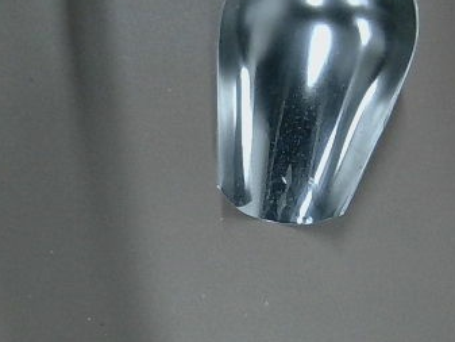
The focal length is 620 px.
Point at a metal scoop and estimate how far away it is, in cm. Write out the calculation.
Pixel: (319, 15)
Opposite edges: (219, 65), (406, 72)
Apparent size = √((406 - 219)² + (72 - 65)²) = 187 px
True size ≈ 9.5 cm
Distance = focal length × true size / apparent size = 620 × 9.5 / 187 = 31.5 cm
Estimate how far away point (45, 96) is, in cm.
34.8
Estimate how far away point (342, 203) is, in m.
0.334
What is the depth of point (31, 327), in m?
0.356
